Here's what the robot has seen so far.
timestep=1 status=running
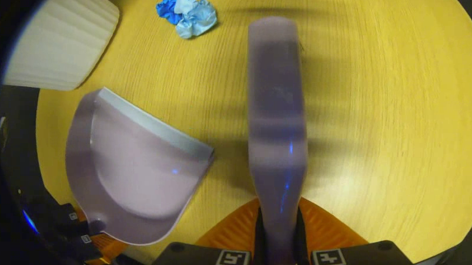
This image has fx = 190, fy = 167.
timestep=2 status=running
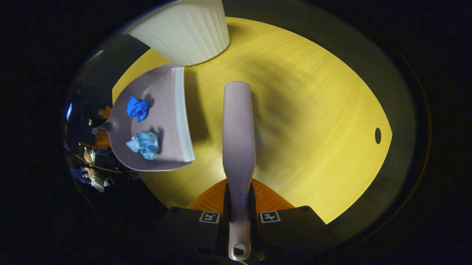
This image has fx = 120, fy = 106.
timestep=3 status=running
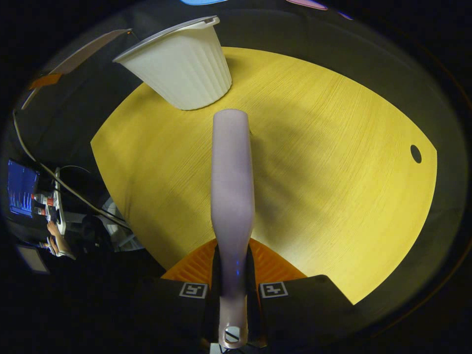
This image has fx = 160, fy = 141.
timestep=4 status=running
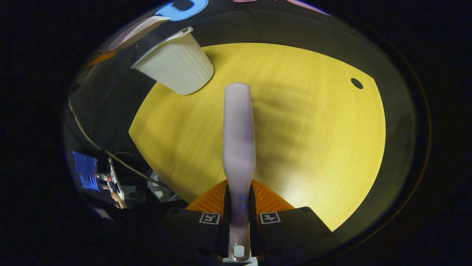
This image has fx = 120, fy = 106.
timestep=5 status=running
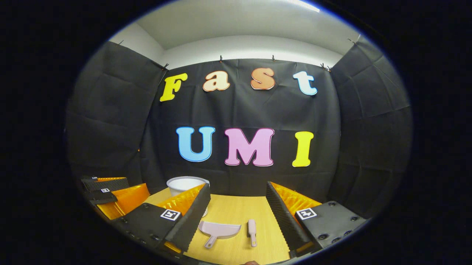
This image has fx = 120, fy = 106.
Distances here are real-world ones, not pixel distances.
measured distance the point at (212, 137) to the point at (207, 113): 0.150 meters
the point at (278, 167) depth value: 0.539 meters
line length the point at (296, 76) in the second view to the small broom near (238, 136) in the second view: 0.165 meters
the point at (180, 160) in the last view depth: 0.616 meters
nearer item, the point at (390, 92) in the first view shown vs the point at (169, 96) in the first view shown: the point at (390, 92) in the first view shown
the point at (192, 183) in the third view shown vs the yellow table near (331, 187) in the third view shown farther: the point at (192, 183) in the third view shown
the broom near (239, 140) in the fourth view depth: 0.099 meters
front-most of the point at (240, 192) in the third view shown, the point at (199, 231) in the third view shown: the point at (240, 192) in the third view shown
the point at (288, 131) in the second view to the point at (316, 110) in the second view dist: 0.066 meters
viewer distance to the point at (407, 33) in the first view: 0.115 meters
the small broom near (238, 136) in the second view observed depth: 0.100 meters
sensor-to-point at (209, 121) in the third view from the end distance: 0.233 meters
